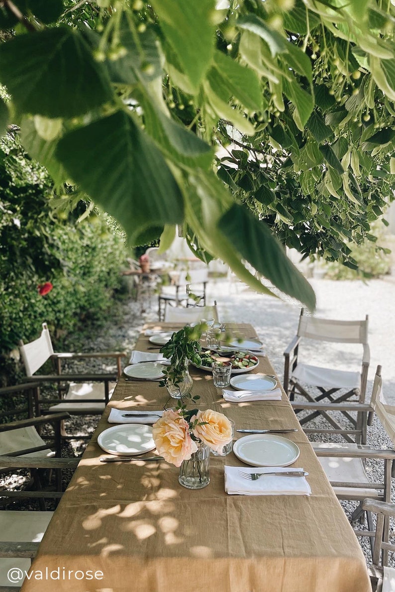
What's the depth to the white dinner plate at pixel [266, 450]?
~218.2 cm
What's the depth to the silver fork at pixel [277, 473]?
~201.9 cm
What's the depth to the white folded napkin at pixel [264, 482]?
~197.4 cm
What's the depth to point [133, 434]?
~228.4 cm
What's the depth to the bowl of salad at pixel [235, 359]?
~309.8 cm
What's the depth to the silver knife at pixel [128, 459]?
~212.5 cm
